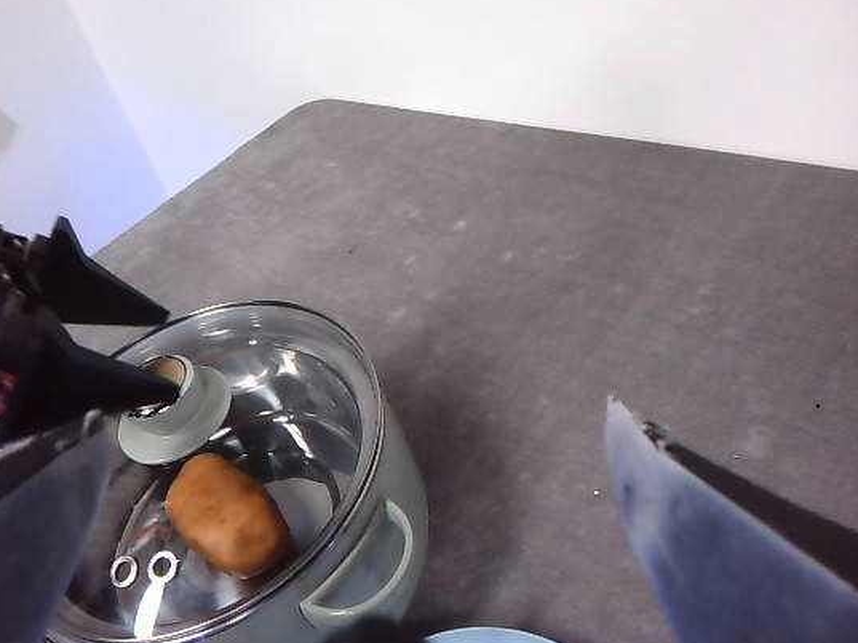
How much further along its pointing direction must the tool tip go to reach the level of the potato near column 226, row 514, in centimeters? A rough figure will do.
around 25 centimeters
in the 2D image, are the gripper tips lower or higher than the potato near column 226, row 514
higher
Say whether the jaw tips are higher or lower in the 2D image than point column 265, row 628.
higher
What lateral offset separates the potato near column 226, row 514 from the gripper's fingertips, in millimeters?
left 85 millimeters
